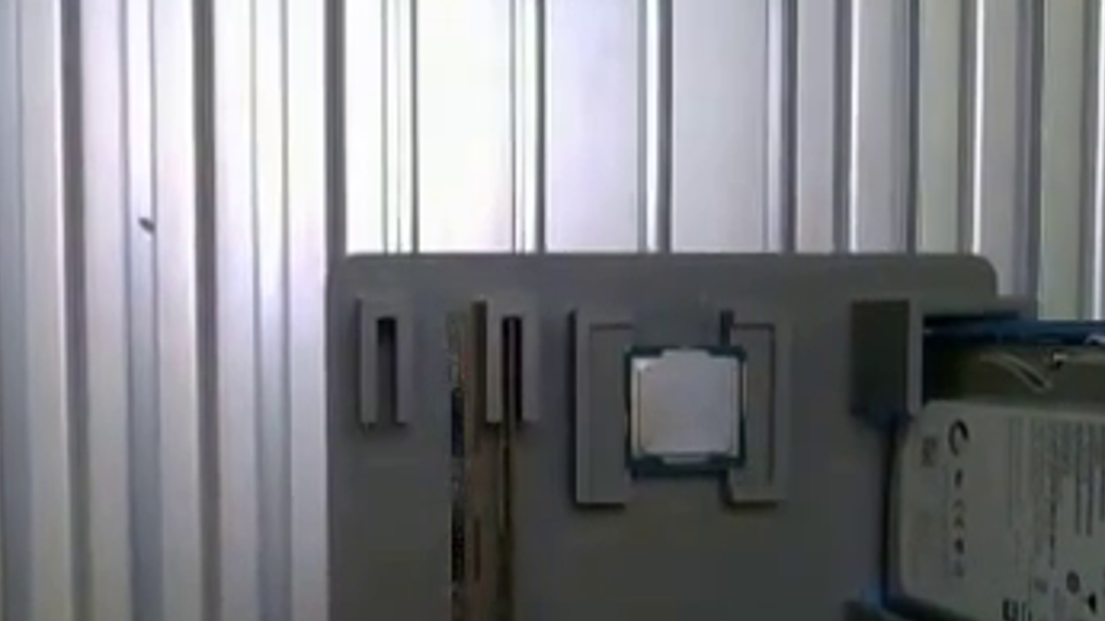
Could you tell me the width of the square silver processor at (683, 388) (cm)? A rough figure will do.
3
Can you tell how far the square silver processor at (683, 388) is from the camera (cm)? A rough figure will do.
37
